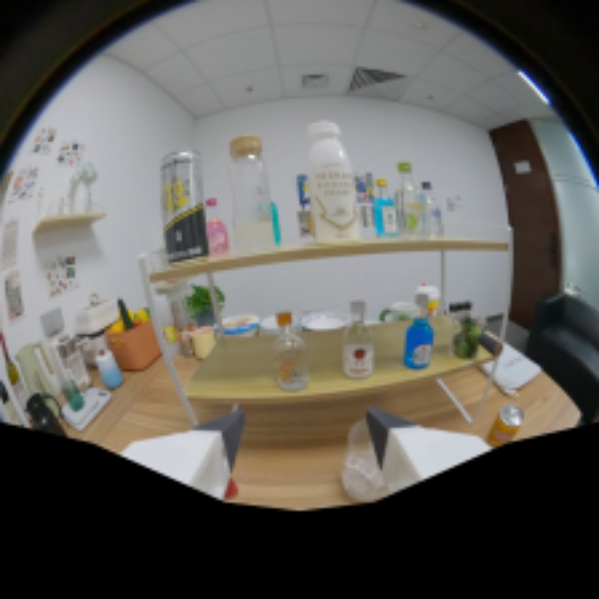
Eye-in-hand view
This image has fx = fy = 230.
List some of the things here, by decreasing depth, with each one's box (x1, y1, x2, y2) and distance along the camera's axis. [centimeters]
1. white bottle: [155, 294, 182, 356]; 70.0 cm
2. orange basket: [104, 321, 160, 372]; 61.0 cm
3. pink bottle: [206, 198, 230, 257]; 34.2 cm
4. clear glass bottle: [374, 179, 398, 238]; 32.1 cm
5. clear glass bottle: [342, 300, 374, 380]; 26.8 cm
6. blue bottle: [404, 294, 433, 369]; 26.7 cm
7. clear glass bottle: [449, 302, 487, 358]; 26.5 cm
8. clear glass bottle: [273, 313, 310, 390]; 26.3 cm
9. glass bottle with cap: [230, 136, 281, 254]; 23.4 cm
10. clear glass bottle: [398, 163, 425, 238]; 22.5 cm
11. white bottle: [308, 120, 361, 243]; 21.4 cm
12. black and silver can: [160, 150, 209, 262]; 21.2 cm
13. clear plastic cup: [342, 420, 388, 503]; 20.2 cm

